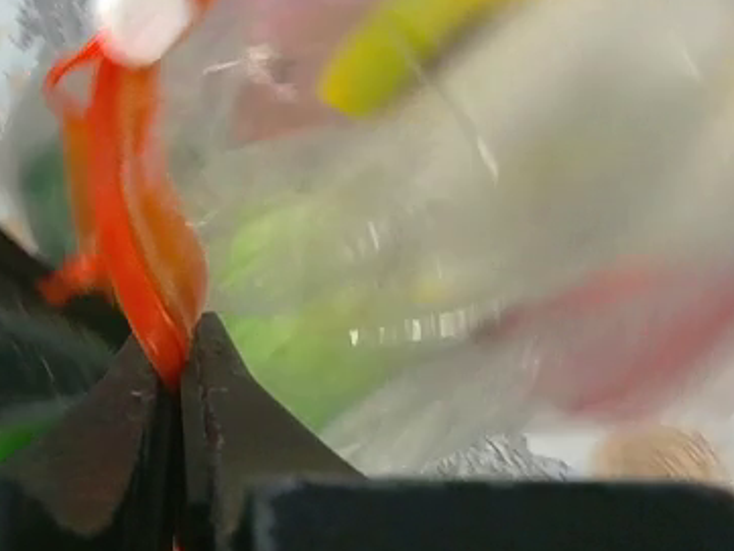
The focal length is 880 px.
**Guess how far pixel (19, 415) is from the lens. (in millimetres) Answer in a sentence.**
The estimated depth of pixel (19, 415) from the camera is 191 millimetres.

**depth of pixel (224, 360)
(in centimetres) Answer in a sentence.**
In this image, the depth of pixel (224, 360) is roughly 11.3 centimetres.

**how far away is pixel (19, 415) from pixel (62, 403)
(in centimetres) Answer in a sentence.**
Taking depth into account, pixel (62, 403) and pixel (19, 415) are 1.1 centimetres apart.

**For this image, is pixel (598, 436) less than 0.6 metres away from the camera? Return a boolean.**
True

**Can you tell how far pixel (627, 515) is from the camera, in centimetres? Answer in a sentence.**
Along the camera's viewing axis, pixel (627, 515) is 3.6 centimetres out.

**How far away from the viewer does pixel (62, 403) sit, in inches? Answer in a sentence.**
The distance from the camera to pixel (62, 403) is 7.5 inches.

